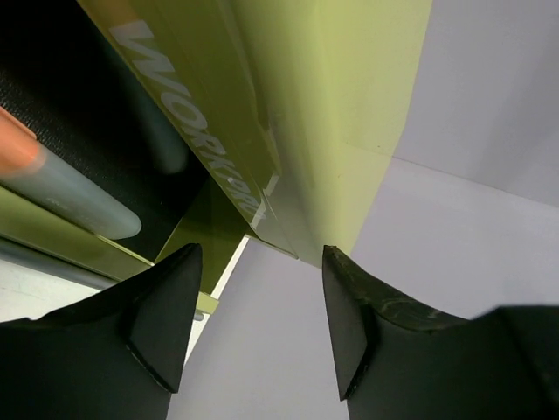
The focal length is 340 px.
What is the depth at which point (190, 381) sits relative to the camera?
601 millimetres

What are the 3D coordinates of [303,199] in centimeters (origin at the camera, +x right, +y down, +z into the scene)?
(1.2, -0.6, 14.1)

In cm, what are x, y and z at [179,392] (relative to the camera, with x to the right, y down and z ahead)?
(-16.4, 31.5, 59.8)

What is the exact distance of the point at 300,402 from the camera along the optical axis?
1.815ft

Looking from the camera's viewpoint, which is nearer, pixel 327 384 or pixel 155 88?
pixel 155 88

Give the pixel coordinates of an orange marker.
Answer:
[17, 149]

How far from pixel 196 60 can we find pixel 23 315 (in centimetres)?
28.0

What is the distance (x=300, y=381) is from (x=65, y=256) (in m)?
0.51

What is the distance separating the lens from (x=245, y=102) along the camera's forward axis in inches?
3.65

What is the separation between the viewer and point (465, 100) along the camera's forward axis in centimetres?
46.2

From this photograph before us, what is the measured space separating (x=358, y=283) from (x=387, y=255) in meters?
0.54

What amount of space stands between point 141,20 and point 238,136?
0.142 ft

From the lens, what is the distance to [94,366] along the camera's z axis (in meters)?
0.06

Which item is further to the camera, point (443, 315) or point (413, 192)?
point (413, 192)

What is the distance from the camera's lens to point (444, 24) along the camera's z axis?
38.5 cm

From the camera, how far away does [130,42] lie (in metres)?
0.09

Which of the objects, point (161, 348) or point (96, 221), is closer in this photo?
point (161, 348)

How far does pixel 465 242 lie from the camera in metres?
0.58
